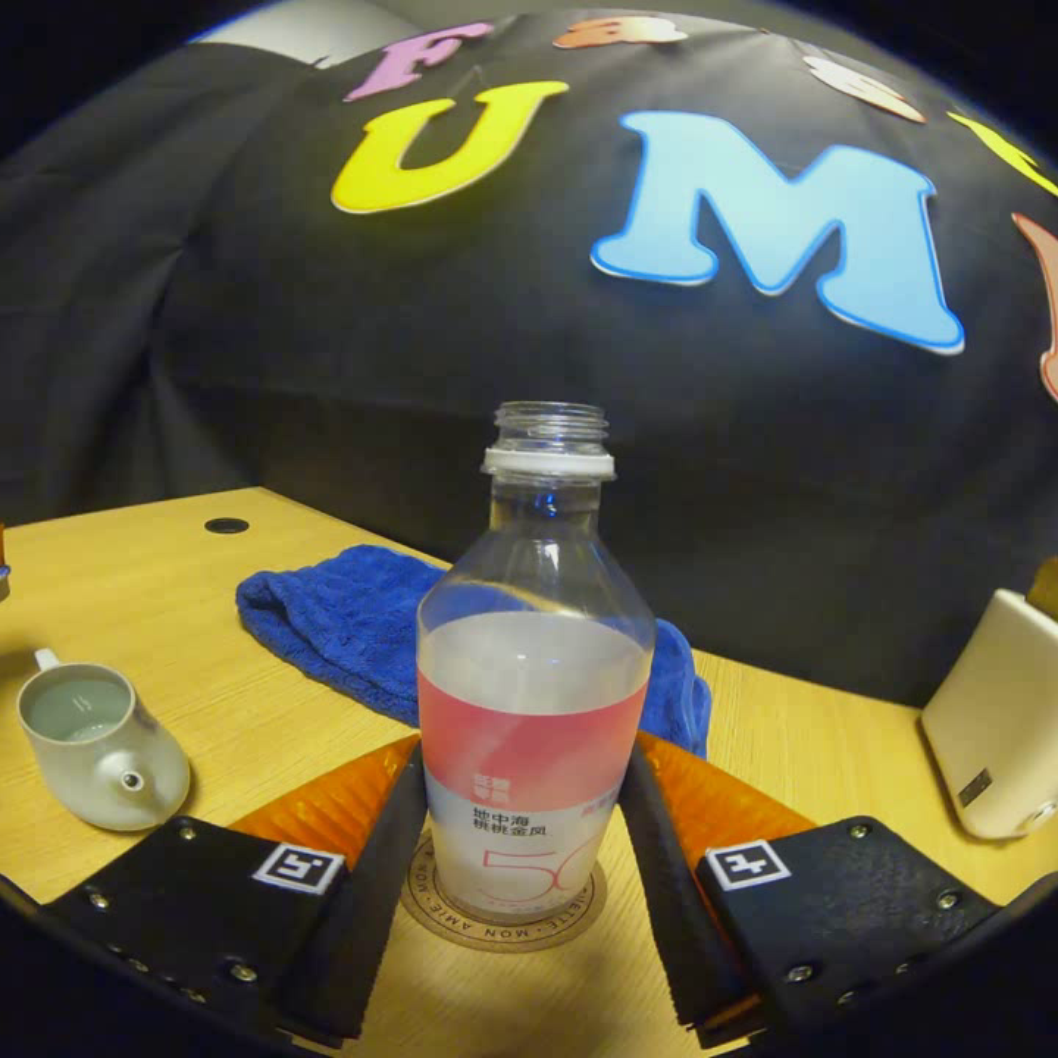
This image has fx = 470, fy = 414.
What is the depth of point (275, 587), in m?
0.305
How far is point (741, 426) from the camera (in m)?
0.355
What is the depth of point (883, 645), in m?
0.328
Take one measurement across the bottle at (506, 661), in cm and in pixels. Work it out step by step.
Actual size ≈ 4.8 cm
Opposite edges: (418, 661), (650, 661)
Size in the image = 650 - 418 = 232 px
